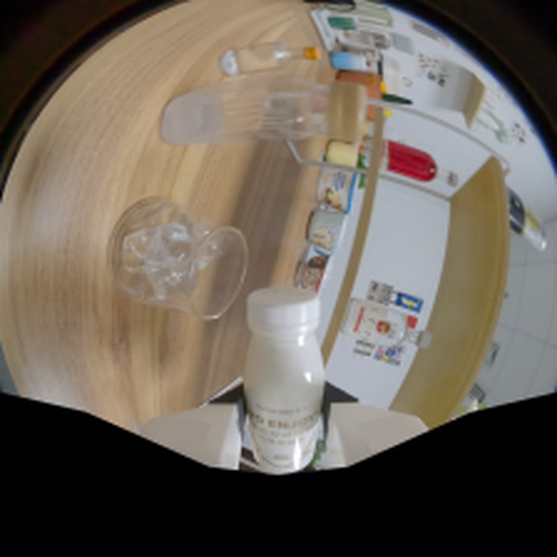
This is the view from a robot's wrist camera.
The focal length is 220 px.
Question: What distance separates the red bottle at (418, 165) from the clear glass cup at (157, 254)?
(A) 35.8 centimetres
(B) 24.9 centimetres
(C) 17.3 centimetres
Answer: B

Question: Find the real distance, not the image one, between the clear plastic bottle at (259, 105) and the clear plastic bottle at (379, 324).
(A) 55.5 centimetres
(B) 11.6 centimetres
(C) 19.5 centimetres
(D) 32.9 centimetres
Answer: C

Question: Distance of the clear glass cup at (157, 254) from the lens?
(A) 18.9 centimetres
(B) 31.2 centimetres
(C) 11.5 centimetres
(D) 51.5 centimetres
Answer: C

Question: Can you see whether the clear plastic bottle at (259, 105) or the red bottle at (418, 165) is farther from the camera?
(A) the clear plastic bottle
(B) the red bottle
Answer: B

